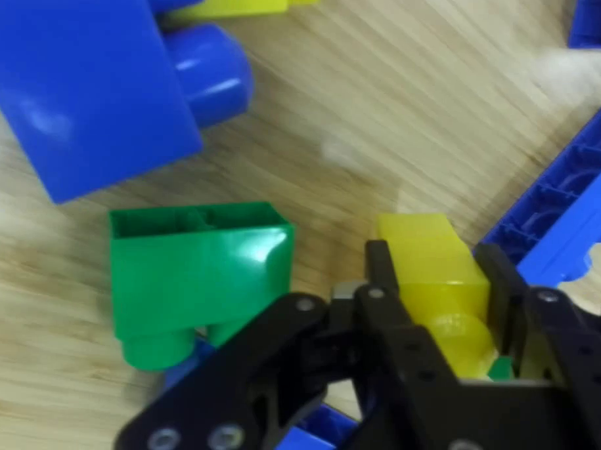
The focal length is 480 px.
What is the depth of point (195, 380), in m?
0.091
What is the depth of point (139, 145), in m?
0.119
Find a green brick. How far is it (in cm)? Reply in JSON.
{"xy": [201, 273], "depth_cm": 16.7}
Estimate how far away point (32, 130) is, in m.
0.109
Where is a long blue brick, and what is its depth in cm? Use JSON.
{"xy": [588, 194], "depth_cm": 25.0}
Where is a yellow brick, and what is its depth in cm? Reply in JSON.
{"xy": [434, 266], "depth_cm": 15.4}
